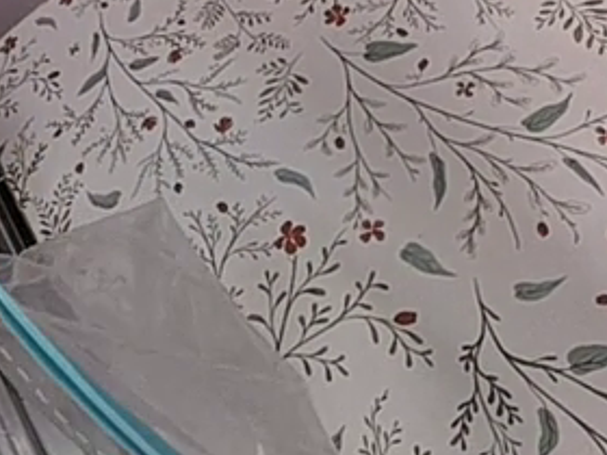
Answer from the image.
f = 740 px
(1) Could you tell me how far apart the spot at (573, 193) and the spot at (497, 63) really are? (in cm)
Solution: 9.8
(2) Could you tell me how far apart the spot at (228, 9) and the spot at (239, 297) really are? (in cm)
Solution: 22.4
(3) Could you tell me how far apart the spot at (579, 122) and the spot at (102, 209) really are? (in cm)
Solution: 29.5
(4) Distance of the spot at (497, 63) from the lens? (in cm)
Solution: 42.3
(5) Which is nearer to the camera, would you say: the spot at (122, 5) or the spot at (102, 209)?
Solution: spot at (102, 209)
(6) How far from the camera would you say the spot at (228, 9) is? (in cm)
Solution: 51.4
